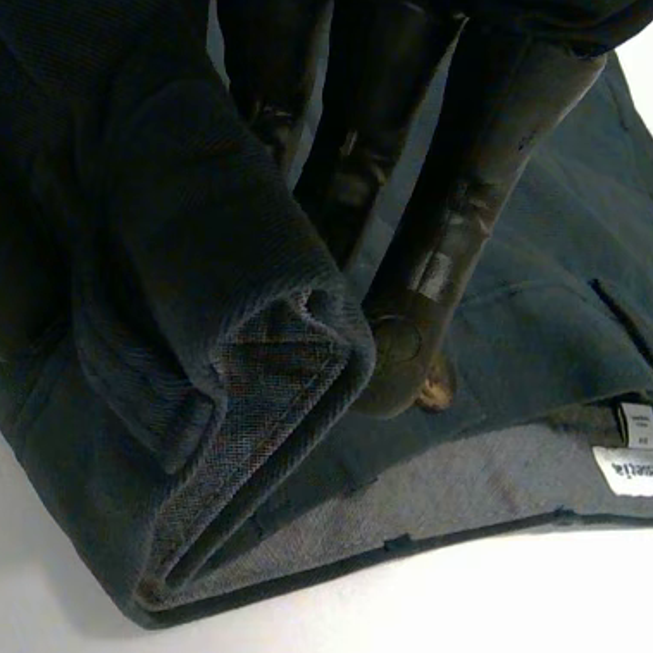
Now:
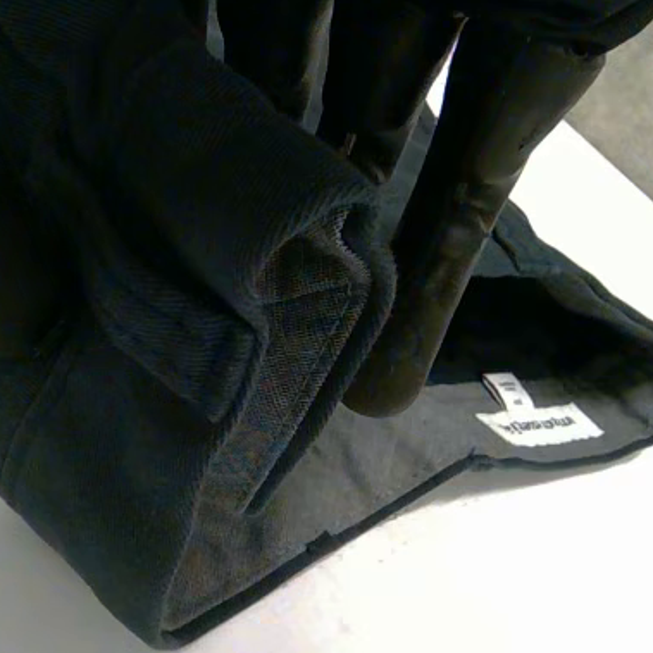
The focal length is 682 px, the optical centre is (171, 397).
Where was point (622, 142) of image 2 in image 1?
out of view
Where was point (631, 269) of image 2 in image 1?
out of view
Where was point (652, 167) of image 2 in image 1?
out of view
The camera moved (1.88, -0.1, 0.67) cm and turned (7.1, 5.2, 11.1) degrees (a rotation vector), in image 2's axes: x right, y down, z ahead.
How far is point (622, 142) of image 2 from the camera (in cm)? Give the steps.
In image 1: out of view, so can't triangulate
Estimated depth: about 60.1 cm
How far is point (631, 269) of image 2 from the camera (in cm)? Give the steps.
In image 1: out of view, so can't triangulate
Estimated depth: about 43.7 cm
